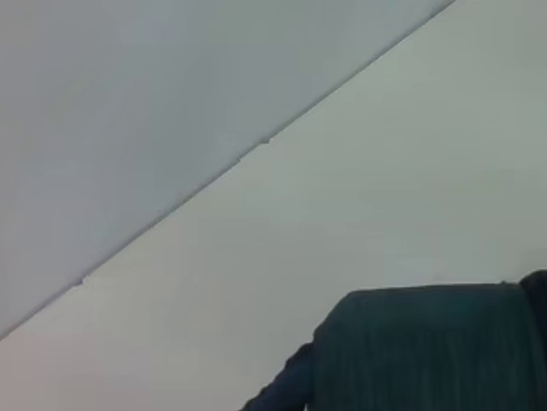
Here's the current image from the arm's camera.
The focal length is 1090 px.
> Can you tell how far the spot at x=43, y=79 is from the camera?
Approximately 42 cm.
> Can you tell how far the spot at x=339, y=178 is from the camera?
Approximately 56 cm.
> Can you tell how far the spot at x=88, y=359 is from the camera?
Approximately 47 cm.
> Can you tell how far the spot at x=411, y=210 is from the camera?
Approximately 54 cm.
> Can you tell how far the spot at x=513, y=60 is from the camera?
Approximately 65 cm.
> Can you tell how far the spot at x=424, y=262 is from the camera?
Approximately 51 cm.
